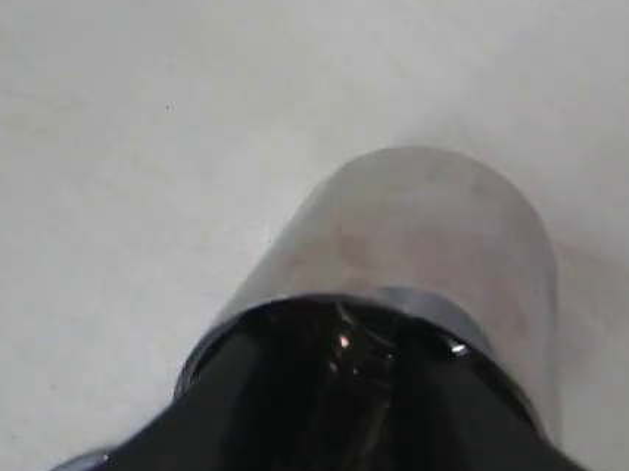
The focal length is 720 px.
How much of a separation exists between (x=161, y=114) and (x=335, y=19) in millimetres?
59

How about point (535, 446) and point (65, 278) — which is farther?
point (65, 278)

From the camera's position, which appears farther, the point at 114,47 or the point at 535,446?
the point at 114,47

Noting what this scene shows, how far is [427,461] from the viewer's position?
91 millimetres

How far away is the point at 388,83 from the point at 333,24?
0.081ft

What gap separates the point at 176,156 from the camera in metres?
0.210

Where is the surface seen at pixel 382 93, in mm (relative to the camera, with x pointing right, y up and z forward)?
(20, 42, 212)

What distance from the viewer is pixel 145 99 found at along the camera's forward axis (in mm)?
212

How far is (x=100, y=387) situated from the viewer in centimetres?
20.1

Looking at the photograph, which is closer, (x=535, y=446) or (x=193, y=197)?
(x=535, y=446)

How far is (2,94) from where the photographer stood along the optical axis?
0.697ft

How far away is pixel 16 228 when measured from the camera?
20.7 centimetres

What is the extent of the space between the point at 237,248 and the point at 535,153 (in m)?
0.090

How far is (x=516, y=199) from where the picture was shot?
0.672 ft

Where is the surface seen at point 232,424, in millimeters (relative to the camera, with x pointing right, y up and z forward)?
(-9, -21, 84)

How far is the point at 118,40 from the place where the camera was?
215 mm

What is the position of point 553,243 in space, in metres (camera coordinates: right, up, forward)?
(0.067, -0.002, 0.206)

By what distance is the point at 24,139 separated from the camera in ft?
0.691

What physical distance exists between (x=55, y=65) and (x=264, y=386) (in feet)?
0.500

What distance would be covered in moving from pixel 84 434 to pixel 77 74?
10.2cm

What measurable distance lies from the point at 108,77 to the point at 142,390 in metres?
0.091
